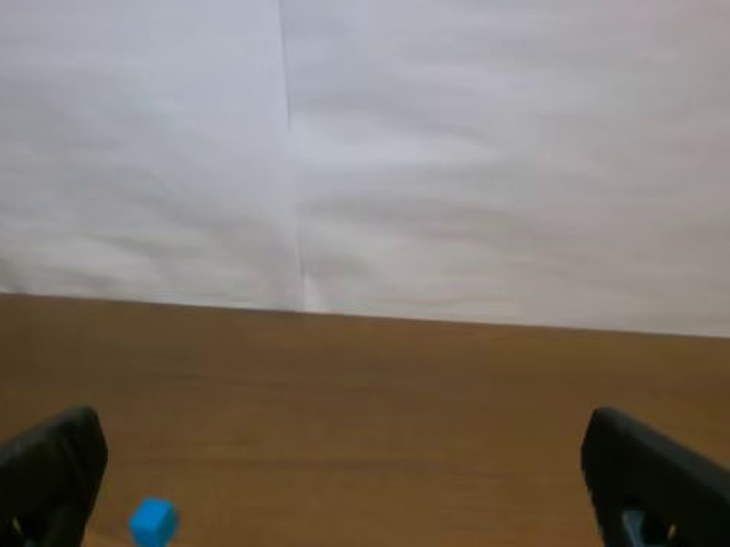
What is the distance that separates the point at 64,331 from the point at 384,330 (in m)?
0.475

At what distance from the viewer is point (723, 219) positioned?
585 mm

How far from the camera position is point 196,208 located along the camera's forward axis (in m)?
0.704

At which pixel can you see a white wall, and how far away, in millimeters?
[542,152], 586 millimeters

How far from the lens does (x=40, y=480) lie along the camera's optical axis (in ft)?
0.256

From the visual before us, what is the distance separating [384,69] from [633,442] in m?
0.556

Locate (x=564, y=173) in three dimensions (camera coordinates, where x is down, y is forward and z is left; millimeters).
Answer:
(-116, 592, -233)

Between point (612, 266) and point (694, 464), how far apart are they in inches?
24.31

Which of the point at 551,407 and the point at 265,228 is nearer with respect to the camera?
the point at 551,407

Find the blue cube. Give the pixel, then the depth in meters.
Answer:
[154,521], 0.399 meters

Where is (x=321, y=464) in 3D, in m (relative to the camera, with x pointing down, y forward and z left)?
(0.188, 0.485, 0.043)

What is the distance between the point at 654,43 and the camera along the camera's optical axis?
20.38 inches

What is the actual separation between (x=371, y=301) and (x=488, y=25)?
0.377m

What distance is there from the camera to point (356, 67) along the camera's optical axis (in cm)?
57.8

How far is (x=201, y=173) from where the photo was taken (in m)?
0.677

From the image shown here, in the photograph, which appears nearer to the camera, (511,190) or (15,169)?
(511,190)

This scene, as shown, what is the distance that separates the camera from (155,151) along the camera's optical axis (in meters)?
0.671

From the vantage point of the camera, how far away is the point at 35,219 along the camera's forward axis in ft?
2.497

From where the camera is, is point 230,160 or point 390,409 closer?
point 390,409
